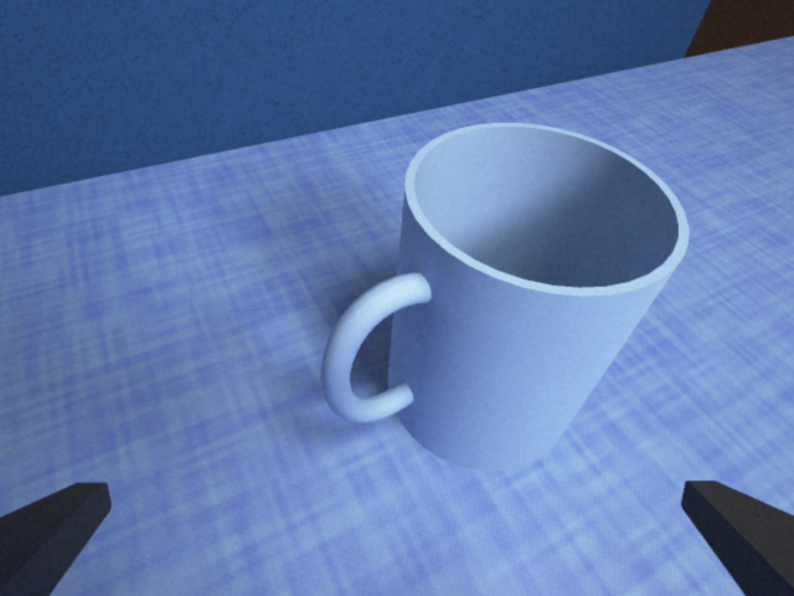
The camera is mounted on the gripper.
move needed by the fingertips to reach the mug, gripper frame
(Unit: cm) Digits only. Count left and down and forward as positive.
[-2.8, -0.7, 6.4]
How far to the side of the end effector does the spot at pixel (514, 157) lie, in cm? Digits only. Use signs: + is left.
-4.7
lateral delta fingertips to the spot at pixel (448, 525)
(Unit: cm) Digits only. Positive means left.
-2.1
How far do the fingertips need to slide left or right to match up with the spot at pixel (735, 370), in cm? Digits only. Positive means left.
-17.8
